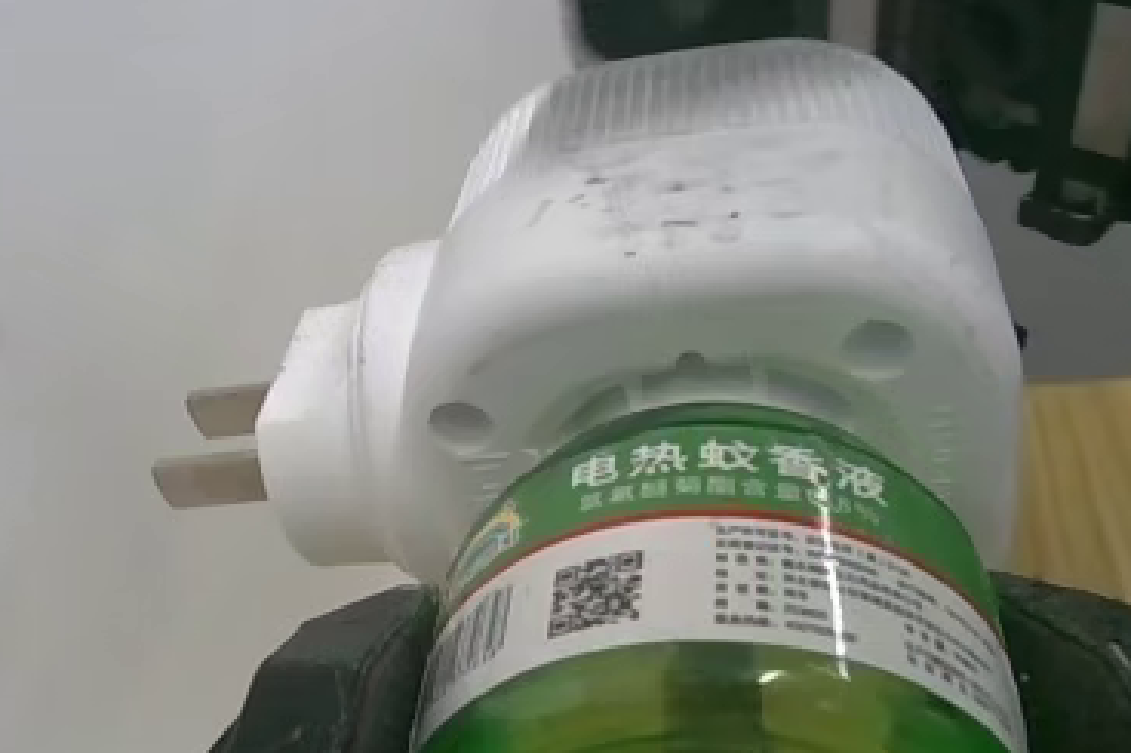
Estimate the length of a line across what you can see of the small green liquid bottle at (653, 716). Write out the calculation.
Physical span ≈ 3.7 cm
Endpoints: (422, 716), (1018, 716)
Span in pixels = 1018 − 422 = 596 px
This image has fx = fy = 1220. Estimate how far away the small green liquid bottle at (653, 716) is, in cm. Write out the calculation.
Depth = focal length × physical span ÷ span in pixels = 1220 × 3.7 ÷ 596 = 7.6 cm
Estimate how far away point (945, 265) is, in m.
0.08
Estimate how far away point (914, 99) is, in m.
0.11
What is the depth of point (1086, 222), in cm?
15.8
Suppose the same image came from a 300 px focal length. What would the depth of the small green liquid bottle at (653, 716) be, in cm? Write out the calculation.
Depth = focal length × physical span ÷ span in pixels = 300 × 3.7 ÷ 596 = 1.9 cm
